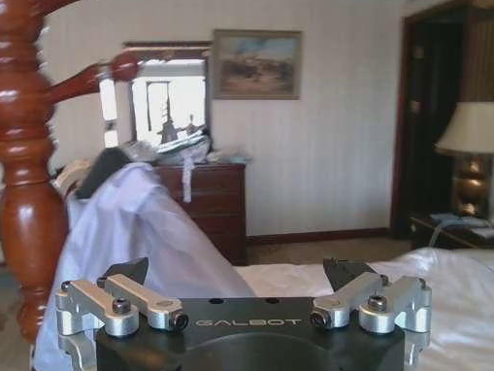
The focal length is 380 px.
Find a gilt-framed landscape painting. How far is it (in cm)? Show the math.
Position in the image: (256, 64)
Edges: (210, 63), (300, 65)
Apparent size = √((300 − 210)² + (65 − 63)²) = 90 px
Real size ≈ 82.7 cm
Depth = focal length × real size / apparent size = 380 × 82.7 / 90 = 349.2 cm
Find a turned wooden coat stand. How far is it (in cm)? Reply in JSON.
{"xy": [11, 94], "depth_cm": 40.9}
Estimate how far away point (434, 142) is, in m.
3.611
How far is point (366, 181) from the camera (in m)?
3.810
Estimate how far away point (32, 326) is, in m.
0.459
